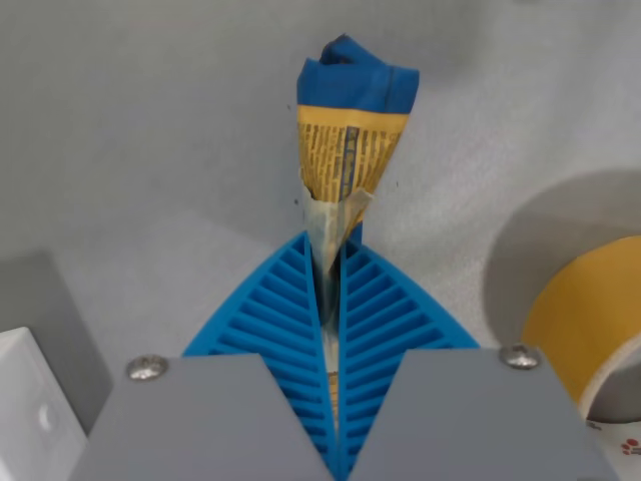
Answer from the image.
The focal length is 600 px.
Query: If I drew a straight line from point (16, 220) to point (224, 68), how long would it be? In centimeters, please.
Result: 9.3 centimeters.
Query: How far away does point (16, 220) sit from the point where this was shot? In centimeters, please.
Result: 21.7 centimeters.
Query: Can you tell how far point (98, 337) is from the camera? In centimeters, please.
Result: 23.6 centimeters.
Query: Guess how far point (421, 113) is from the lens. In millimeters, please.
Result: 203 millimeters.
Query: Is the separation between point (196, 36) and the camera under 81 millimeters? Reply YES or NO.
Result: NO.
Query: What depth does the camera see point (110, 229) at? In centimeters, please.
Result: 21.9 centimeters.
